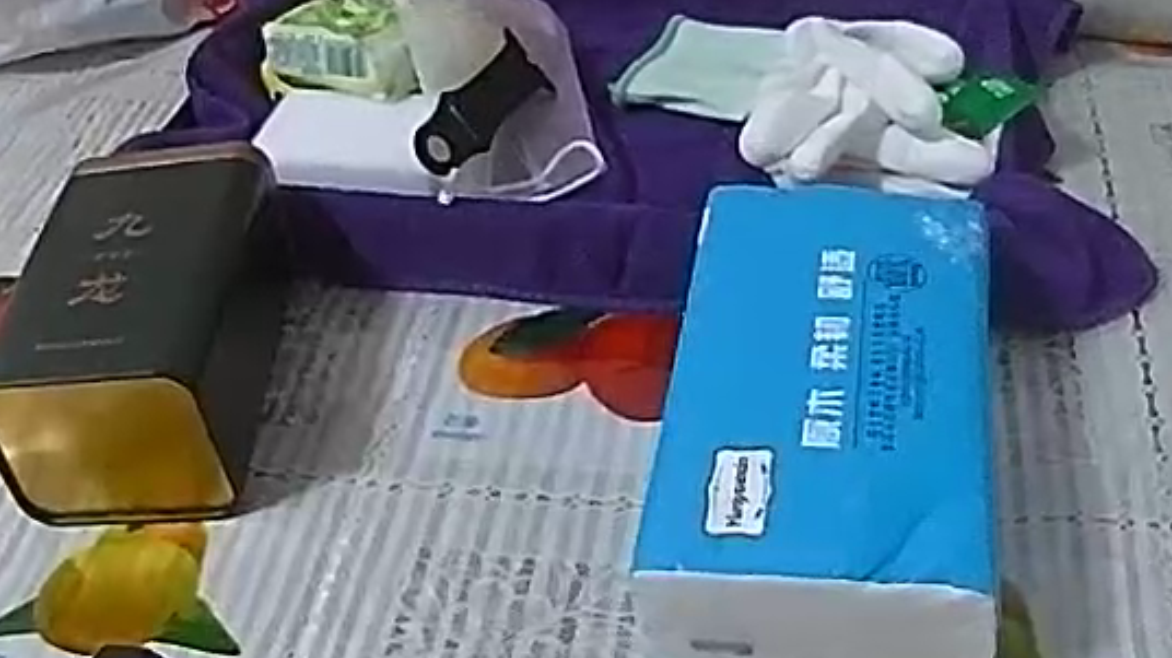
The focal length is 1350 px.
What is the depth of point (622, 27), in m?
0.61
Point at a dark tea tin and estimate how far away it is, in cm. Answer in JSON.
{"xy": [132, 331], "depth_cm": 37.3}
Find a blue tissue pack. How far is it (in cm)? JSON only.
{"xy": [836, 444], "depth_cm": 33.4}
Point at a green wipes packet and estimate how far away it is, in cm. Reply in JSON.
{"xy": [340, 47], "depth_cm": 51.2}
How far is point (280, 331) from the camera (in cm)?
45.8
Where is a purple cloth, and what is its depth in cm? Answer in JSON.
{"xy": [493, 232], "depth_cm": 46.0}
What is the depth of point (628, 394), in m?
0.44
